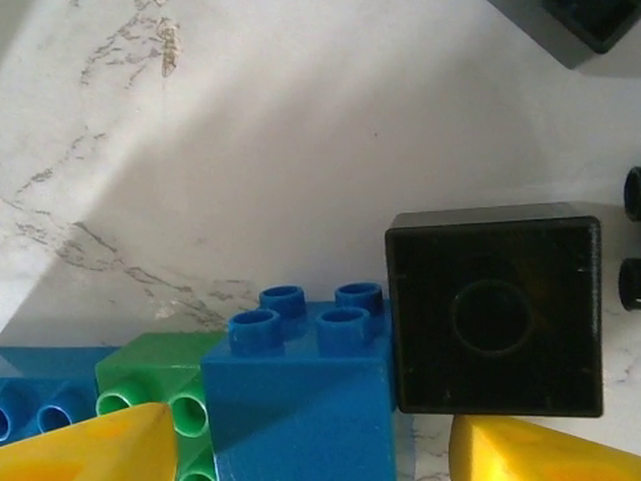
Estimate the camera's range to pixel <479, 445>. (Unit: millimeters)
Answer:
about 79 mm
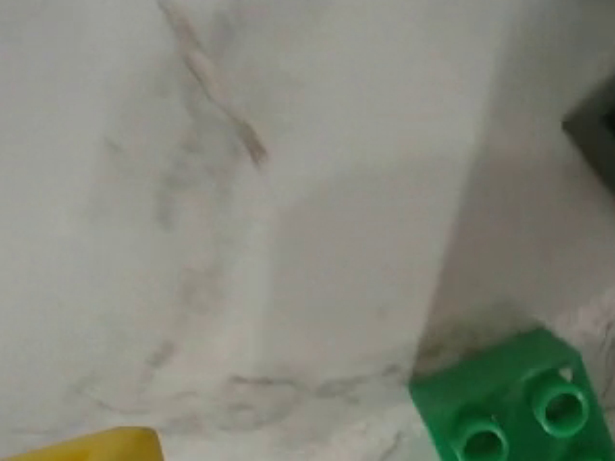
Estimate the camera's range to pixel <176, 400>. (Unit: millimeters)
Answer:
about 151 mm
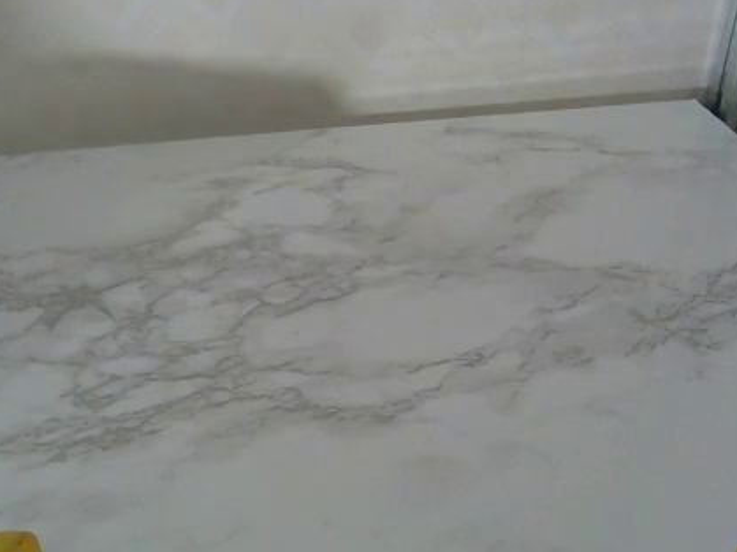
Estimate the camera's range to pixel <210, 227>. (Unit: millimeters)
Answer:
about 364 mm
